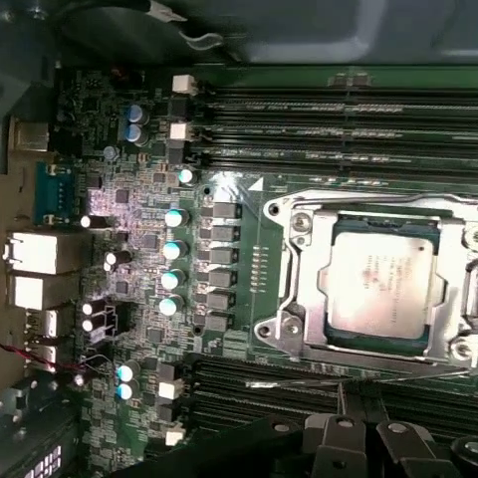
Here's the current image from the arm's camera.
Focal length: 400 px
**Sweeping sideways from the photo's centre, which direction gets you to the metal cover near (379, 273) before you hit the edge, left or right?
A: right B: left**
A

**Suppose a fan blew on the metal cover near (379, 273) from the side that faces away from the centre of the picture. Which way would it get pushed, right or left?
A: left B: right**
A

